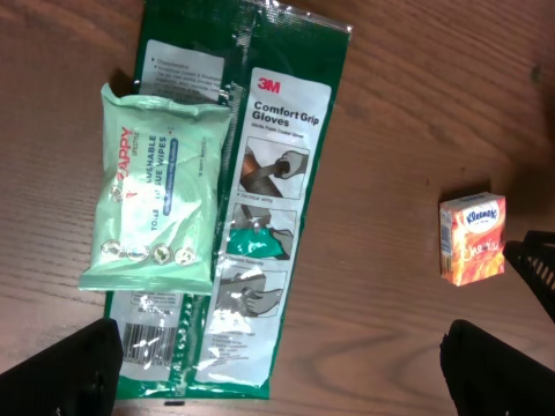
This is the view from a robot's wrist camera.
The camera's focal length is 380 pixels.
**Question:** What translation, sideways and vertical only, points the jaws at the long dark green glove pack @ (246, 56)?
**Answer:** 2.2 cm to the left and 5.4 cm up, roughly.

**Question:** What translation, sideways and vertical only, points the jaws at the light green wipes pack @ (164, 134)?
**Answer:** 6.9 cm to the left and 1.3 cm up, roughly.

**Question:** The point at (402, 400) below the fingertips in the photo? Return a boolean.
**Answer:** True.

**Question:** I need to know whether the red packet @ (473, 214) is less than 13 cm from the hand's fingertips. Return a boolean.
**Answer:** false

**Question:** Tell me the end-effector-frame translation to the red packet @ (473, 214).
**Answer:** Measured from the fingertips in gripper coordinates, the red packet @ (473, 214) lies 16.8 cm to the right, 7.5 cm down and 22.0 cm forward.

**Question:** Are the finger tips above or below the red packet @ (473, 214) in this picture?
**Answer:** The finger tips appear below the red packet @ (473, 214) in the picture.

